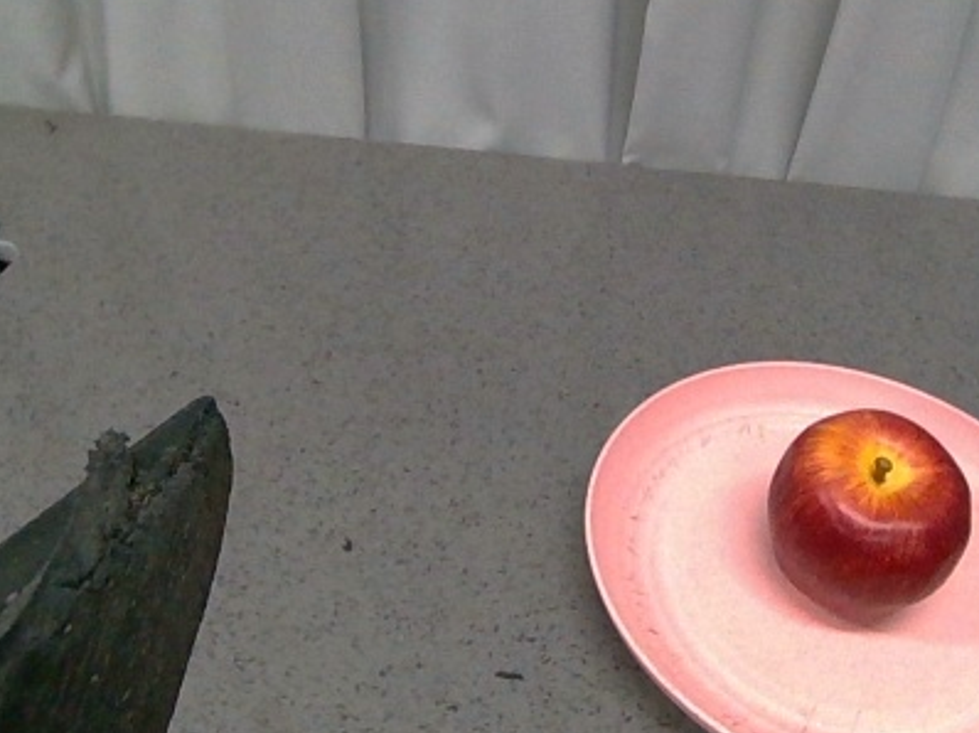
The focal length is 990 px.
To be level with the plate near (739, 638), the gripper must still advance 19 cm.
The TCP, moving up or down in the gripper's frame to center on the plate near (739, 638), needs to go 27 cm down.
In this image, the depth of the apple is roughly 38 cm.
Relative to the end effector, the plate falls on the right.
